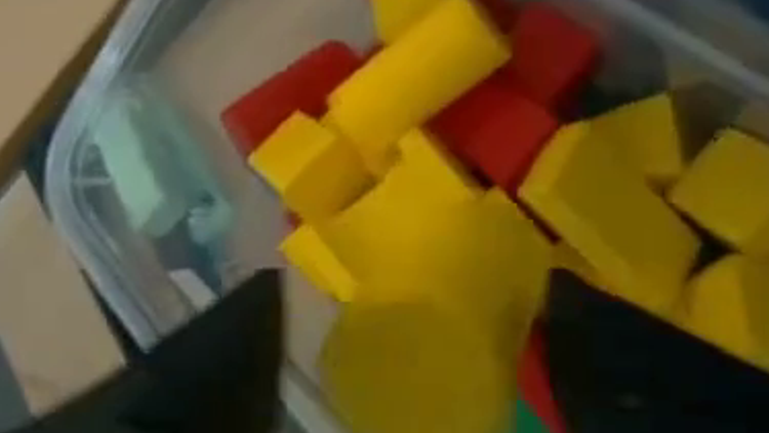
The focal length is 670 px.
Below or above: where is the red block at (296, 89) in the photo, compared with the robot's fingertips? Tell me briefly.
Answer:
The red block at (296, 89) appears above the robot's fingertips in the photo.
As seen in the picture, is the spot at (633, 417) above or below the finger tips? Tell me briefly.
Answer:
The spot at (633, 417) appears below the finger tips in the picture.
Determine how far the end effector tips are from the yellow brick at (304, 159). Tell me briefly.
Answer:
The yellow brick at (304, 159) lies roughly 6in from the fingertips.
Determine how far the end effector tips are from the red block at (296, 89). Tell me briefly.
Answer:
The red block at (296, 89) lies roughly 7in from the fingertips.
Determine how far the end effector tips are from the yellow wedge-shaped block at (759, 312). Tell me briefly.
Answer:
The yellow wedge-shaped block at (759, 312) lies roughly 5in from the fingertips.
